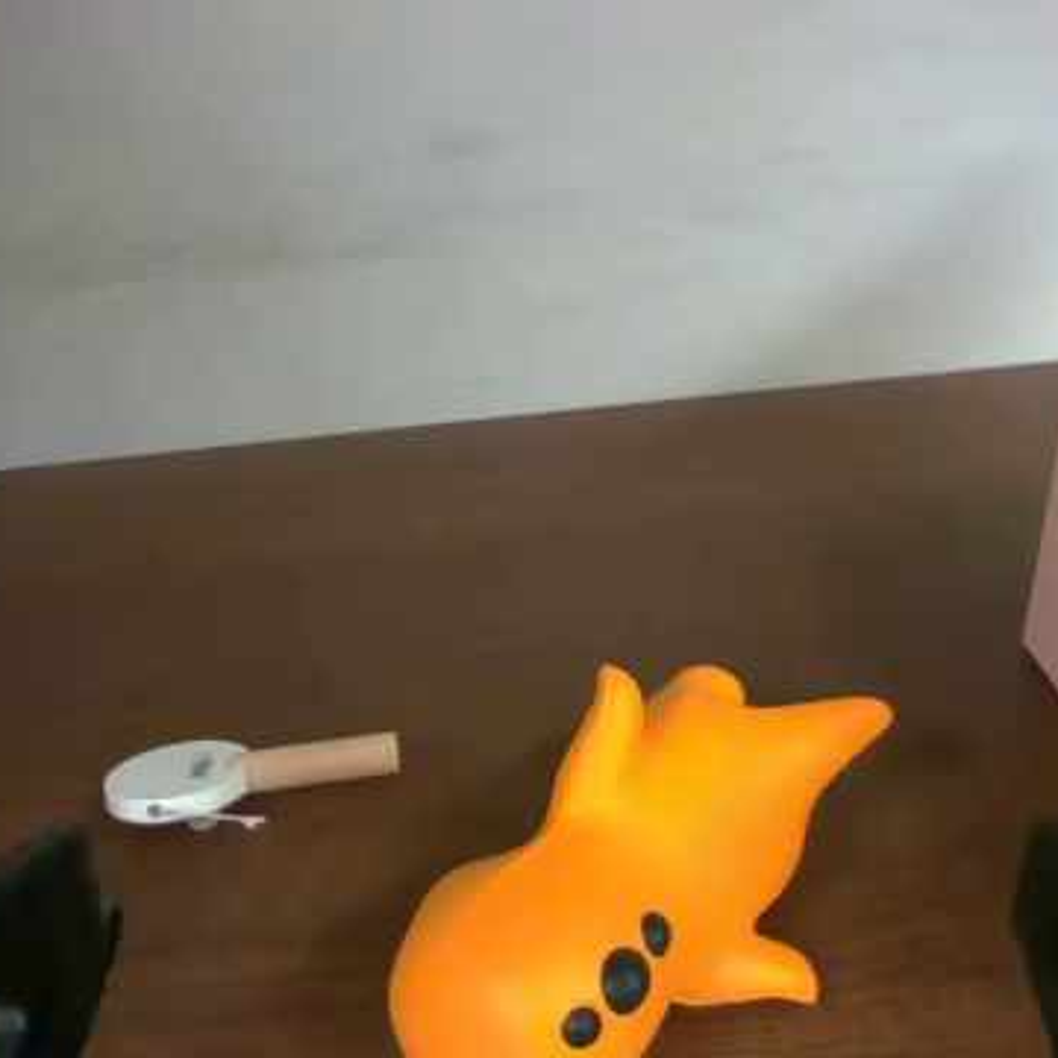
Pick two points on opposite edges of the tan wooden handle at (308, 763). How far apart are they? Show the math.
Real size ≈ 5.3 cm
Edges: (246, 772), (397, 752)
Size in pixels = sqrt((397 - 246)^2 + (772 - 752)^2) = 152 px
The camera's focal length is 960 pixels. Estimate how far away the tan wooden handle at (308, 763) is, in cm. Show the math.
Depth = focal length * real size / size in pixels = 960 * 5.3 / 152 = 33.5 cm
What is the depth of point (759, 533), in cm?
46.9
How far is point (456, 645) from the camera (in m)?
0.413
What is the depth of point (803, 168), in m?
0.555
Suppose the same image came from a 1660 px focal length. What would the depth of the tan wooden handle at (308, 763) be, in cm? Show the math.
Depth = focal length * real size / size in pixels = 1660 * 5.3 / 152 = 57.9 cm
